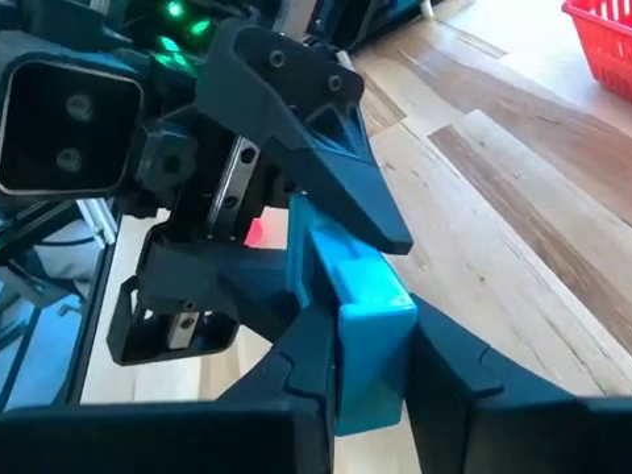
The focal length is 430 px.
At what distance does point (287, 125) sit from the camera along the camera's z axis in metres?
0.12

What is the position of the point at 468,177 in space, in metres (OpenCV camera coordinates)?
(0.102, -0.040, 0.281)

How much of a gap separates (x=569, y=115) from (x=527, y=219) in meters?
0.09

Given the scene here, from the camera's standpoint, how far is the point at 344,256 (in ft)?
0.34

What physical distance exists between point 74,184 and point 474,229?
20.5 cm

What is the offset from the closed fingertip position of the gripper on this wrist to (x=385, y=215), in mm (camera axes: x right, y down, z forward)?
(4, -24, 5)

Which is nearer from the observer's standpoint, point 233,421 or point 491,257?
point 233,421

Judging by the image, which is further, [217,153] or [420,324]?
[217,153]

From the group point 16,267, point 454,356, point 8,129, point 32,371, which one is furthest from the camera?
point 32,371

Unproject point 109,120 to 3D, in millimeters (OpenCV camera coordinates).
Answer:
(-69, -39, 144)

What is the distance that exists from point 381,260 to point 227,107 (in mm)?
69

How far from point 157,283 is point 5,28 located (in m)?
0.09

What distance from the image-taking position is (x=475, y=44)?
388 millimetres

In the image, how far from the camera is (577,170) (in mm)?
243

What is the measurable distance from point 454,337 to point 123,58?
0.14 metres

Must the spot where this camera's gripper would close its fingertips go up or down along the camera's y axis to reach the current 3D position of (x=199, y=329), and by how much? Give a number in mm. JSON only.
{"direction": "down", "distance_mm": 24}

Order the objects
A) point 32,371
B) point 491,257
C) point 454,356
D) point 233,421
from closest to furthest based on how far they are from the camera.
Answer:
point 233,421, point 454,356, point 491,257, point 32,371

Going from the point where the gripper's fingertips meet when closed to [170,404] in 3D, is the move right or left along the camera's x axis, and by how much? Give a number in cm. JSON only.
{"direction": "left", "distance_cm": 2.7}

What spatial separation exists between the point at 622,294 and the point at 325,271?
6.41 inches

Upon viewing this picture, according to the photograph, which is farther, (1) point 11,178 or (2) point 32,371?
(2) point 32,371

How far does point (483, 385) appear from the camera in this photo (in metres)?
0.06

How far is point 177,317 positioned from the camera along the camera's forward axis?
0.592ft

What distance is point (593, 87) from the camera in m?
0.28

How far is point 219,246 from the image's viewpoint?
16.5 centimetres

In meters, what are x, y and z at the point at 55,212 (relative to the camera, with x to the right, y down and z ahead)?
(-0.335, -0.032, 0.558)

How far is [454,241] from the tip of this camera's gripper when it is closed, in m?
0.16

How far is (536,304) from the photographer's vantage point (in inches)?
7.99
